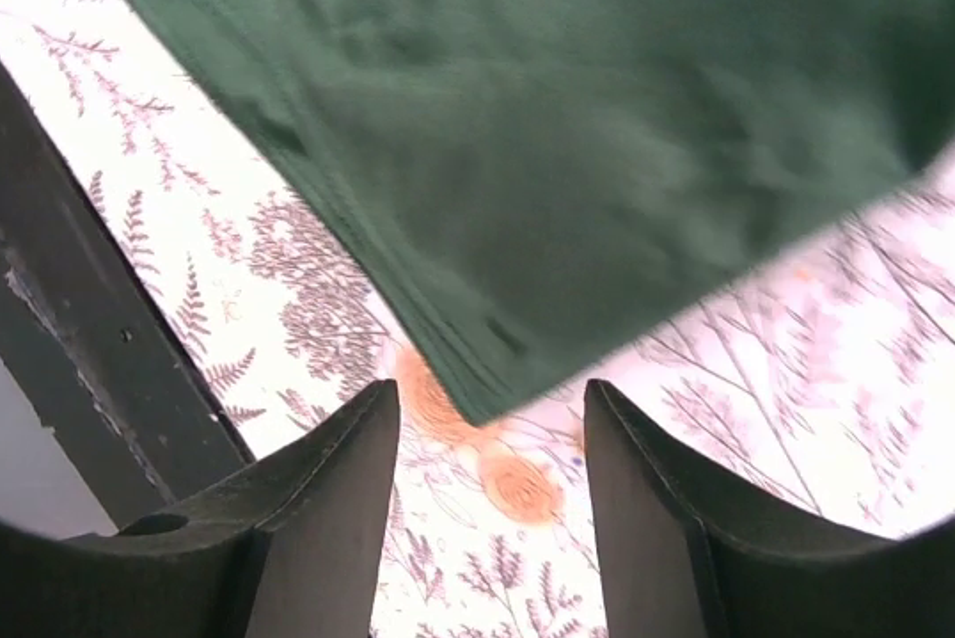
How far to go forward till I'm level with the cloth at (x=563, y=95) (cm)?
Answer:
7.5 centimetres
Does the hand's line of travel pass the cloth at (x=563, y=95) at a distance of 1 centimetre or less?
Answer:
nope
